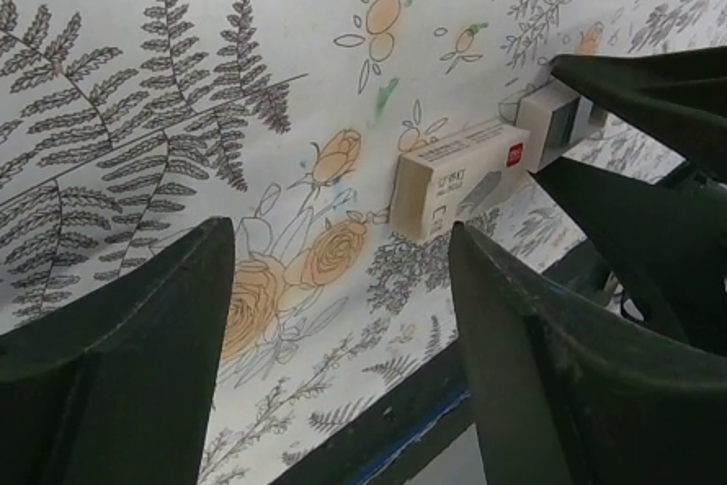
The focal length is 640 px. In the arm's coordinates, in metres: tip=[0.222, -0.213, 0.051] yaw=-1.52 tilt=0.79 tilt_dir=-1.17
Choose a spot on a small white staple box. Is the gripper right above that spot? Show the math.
Small white staple box: at (463, 175)
Going straight down, the gripper lands at: (252, 170)
Error right in the image ≈ 0.073 m
Error up in the image ≈ -0.030 m
Image right, in the arm's axes = (cos(yaw), sin(yaw)) = (cos(-1.52), sin(-1.52)) = (0.051, -0.999)
Image up, in the arm's axes = (-sin(yaw), cos(yaw)) = (0.999, 0.051)
Move = error right · image right + error up · image up = 0.073 · (0.051, -0.999) + (-0.030) · (0.999, 0.051) = (-0.026, -0.074) m
New position = tip + move = (0.222, -0.213) + (-0.026, -0.074) = (0.196, -0.287) m
Length of the move = √((-0.026)² + (-0.074)²) = 0.078 m
Lined up (within 0.02 m)? 0.078 ≥ 0.02, so no
